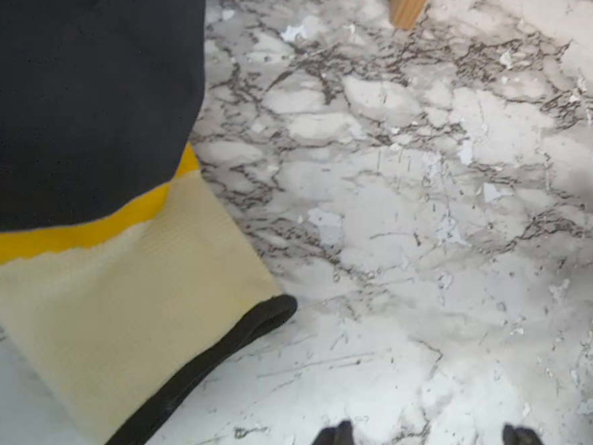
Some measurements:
which nearer the point at (382, 134) vs the point at (13, 370)	point at (13, 370)
which nearer the point at (57, 387) vs the point at (397, 290)	point at (57, 387)
the point at (158, 157) distance from lens (inches)	6.8
d(the point at (174, 413), the point at (371, 284)) (inches)	3.3
